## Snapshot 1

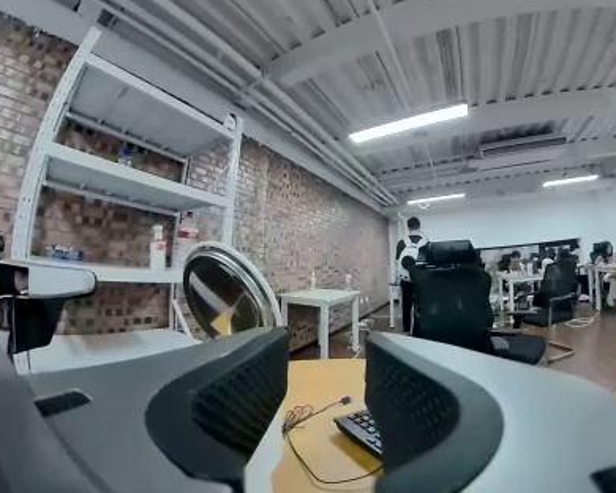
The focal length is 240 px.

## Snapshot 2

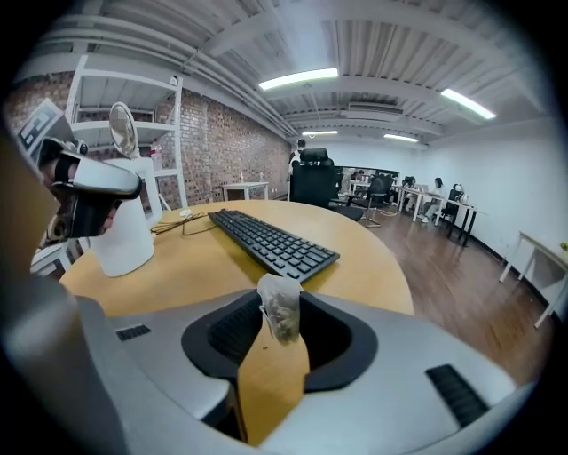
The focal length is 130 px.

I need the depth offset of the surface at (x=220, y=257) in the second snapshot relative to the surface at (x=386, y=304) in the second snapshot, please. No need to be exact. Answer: 0.1 m
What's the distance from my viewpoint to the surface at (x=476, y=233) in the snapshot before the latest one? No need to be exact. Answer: 4.2 m
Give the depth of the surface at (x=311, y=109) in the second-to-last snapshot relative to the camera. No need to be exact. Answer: 2.6 m
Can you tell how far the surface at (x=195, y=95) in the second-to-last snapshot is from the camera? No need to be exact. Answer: 1.7 m
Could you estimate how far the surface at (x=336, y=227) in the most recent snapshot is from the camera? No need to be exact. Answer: 0.4 m
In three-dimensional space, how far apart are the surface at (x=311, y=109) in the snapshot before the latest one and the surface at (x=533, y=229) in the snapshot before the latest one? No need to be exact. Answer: 4.6 m
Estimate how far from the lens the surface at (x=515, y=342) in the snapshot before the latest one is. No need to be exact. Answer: 1.3 m
